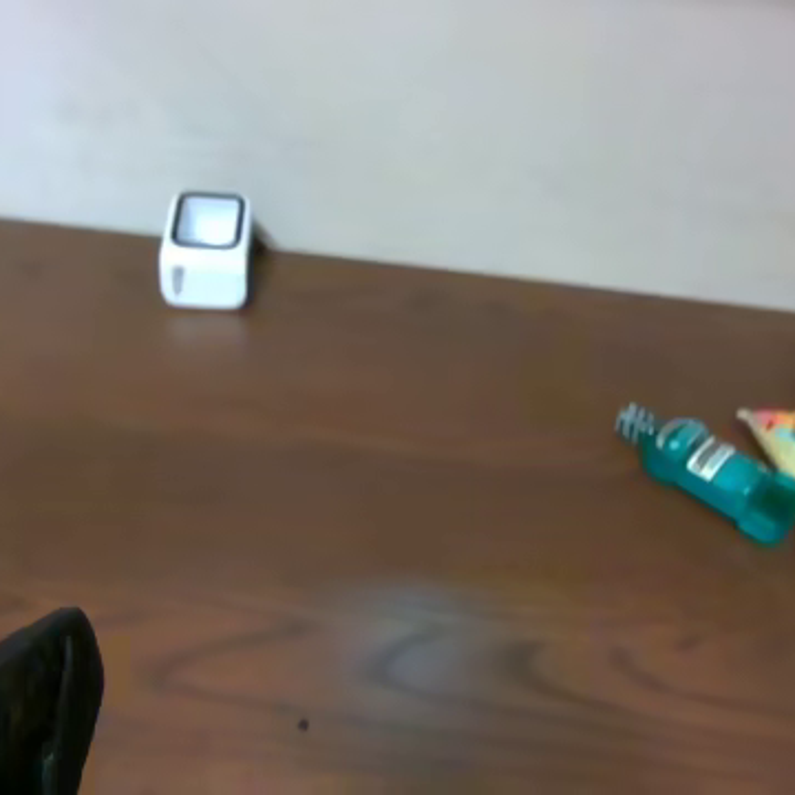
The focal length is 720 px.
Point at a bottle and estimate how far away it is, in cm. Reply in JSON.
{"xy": [692, 460], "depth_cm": 63.2}
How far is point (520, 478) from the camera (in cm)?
63.4
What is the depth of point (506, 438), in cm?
67.2
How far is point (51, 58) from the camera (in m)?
0.76
